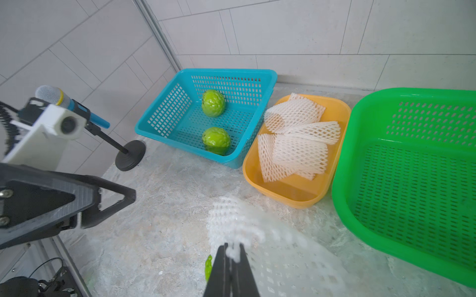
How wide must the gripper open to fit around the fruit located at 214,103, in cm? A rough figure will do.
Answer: Approx. 7 cm.
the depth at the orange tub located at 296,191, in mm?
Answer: Approx. 356 mm.
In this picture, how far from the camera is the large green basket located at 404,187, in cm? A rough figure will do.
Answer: Approx. 30 cm.
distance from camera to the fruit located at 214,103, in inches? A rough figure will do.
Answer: Approx. 20 in.
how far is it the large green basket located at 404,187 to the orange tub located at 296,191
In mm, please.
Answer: Approx. 182 mm.
